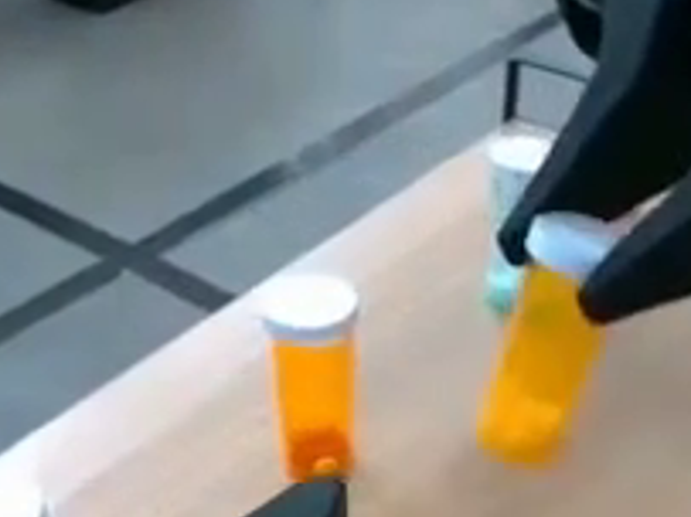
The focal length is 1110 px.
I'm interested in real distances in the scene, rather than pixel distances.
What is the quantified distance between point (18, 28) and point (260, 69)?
0.734 metres

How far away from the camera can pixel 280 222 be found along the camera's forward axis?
2.352m

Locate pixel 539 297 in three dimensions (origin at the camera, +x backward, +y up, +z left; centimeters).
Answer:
(-26.8, -1.0, -4.8)

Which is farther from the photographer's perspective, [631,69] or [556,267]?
[631,69]

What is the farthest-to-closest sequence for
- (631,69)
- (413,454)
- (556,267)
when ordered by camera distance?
(413,454) → (631,69) → (556,267)

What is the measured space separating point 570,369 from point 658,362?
4.77 inches

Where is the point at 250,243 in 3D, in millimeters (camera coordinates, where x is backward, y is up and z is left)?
(-2278, 27, 185)

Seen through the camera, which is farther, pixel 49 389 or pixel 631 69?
pixel 49 389

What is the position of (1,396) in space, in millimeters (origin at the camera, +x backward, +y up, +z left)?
(-1902, -233, 566)

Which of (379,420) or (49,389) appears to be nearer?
(379,420)

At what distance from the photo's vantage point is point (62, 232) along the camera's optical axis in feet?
7.657

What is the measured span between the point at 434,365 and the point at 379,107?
2449 mm

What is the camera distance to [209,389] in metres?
0.378

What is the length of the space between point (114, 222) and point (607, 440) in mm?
2098

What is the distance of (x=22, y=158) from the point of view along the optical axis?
260.3 centimetres

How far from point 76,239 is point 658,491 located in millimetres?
2078

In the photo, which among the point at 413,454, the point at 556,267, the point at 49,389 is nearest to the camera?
the point at 556,267

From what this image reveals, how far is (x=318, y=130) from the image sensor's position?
269.6 centimetres

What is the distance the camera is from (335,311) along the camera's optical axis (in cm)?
30.9

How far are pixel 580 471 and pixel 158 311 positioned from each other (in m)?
1.802

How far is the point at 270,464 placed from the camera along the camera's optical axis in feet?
1.133

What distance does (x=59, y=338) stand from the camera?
202.7 centimetres

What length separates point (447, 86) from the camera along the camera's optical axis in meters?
2.887
